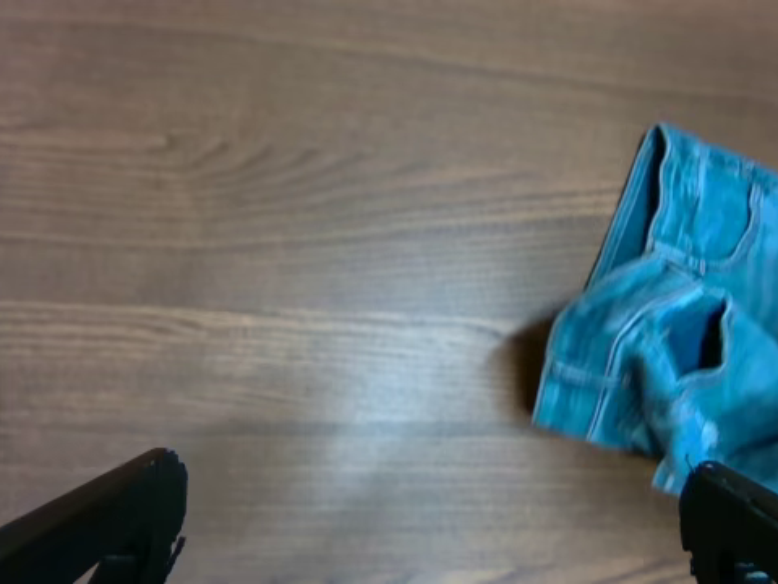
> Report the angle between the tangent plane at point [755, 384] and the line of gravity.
about 69 deg
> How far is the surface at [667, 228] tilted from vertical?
about 89 deg
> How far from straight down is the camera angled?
about 16 deg
